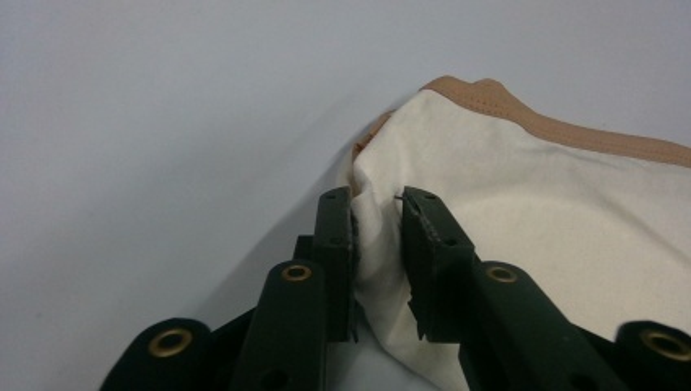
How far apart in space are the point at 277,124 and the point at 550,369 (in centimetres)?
11.5

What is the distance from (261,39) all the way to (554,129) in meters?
0.127

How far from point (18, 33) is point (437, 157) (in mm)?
166

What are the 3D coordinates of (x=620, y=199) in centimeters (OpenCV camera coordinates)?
(9.0, 0.1, 11.5)

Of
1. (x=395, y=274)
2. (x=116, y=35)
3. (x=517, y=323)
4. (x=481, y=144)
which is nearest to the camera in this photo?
(x=517, y=323)

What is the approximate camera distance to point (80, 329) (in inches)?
3.55

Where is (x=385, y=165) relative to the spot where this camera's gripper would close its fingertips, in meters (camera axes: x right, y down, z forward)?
(0.001, -0.016, -0.016)

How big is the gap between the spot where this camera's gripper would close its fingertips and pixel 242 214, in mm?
43

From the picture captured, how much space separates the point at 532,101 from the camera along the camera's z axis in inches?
6.63

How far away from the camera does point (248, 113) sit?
0.136m

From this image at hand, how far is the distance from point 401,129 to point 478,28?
130 millimetres

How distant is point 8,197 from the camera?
0.104 metres

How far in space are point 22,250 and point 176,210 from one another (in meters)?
0.041

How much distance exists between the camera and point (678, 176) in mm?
128

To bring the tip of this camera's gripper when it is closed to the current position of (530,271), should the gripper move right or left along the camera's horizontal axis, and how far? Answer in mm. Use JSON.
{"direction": "right", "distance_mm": 41}

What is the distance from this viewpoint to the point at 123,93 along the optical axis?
131 millimetres

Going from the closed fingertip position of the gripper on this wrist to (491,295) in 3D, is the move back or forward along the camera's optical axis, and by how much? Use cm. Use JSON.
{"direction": "back", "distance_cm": 5.1}

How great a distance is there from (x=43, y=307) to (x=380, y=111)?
0.127 meters

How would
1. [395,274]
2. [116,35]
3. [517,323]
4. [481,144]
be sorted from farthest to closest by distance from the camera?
[116,35]
[481,144]
[395,274]
[517,323]

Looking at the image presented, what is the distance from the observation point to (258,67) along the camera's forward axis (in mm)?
149

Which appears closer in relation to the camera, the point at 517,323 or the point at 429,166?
the point at 517,323

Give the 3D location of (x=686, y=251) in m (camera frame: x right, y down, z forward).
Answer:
(0.107, 0.018, 0.110)

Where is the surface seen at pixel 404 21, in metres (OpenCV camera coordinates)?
(0.031, -0.091, 0.184)

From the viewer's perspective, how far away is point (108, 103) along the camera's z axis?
0.127 m

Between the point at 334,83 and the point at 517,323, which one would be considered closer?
the point at 517,323

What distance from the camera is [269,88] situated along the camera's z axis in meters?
0.144

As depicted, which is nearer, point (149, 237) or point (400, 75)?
point (149, 237)
